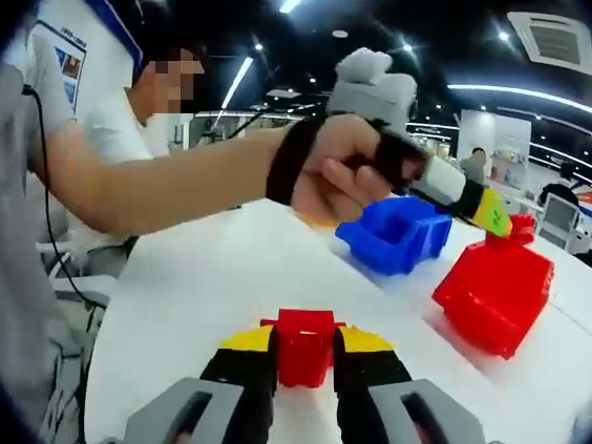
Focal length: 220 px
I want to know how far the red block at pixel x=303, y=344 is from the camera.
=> around 103 millimetres
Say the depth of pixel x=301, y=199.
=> around 171 millimetres
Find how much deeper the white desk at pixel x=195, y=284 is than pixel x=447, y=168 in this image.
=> around 109 millimetres
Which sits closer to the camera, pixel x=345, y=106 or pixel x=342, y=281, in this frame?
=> pixel x=345, y=106
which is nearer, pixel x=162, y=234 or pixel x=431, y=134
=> pixel x=162, y=234
